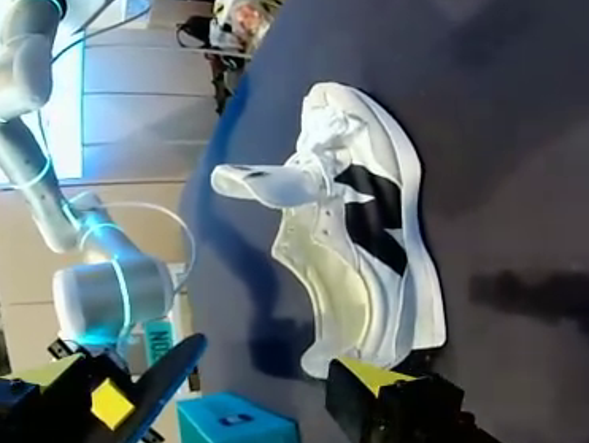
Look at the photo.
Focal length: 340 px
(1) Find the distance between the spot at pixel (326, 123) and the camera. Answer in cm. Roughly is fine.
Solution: Approx. 29 centimeters.
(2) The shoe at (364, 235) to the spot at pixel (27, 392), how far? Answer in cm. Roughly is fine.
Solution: Approx. 24 centimeters.
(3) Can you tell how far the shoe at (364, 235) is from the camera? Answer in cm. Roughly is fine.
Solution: Approx. 26 centimeters.
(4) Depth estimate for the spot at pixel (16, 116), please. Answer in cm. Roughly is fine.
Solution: Approx. 40 centimeters.
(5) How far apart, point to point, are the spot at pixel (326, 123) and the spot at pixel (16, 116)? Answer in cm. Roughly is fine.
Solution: Approx. 50 centimeters.
